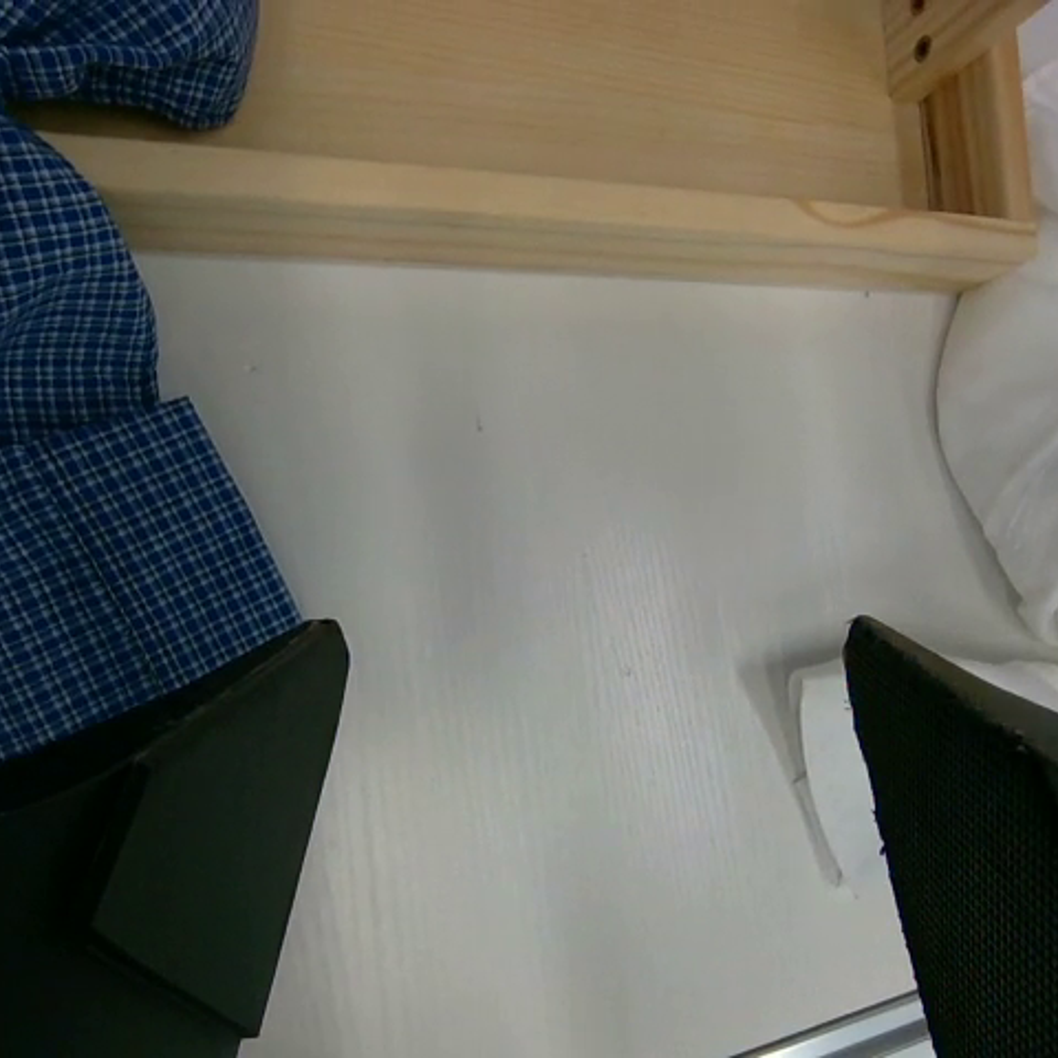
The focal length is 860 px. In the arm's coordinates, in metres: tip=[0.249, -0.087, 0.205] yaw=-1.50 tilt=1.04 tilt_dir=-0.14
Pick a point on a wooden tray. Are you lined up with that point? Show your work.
Wooden tray: at (752, 142)
Spot straight below the gripper: (425, 644)
Gap right in the picture ~ 0.140 m
Gap up in the picture ~ 0.226 m
Picture right, in the arm's axes = (cos(yaw), sin(yaw)) = (cos(-1.50), sin(-1.50)) = (0.071, -0.997)
Picture up, in the arm's axes = (-sin(yaw), cos(yaw)) = (0.997, 0.071)
Move = gap right * picture right + gap up * picture up = 0.140 * (0.071, -0.997) + 0.226 * (0.997, 0.071) = (0.235, -0.124) m
Goal = tip + move = (0.249, -0.087) + (0.235, -0.124) = (0.484, -0.211) m
Length of the move = sqrt(0.235**2 + (-0.124)**2) = 0.266 m
Lined up (within 0.02 m)? 0.266 >= 0.02, so no
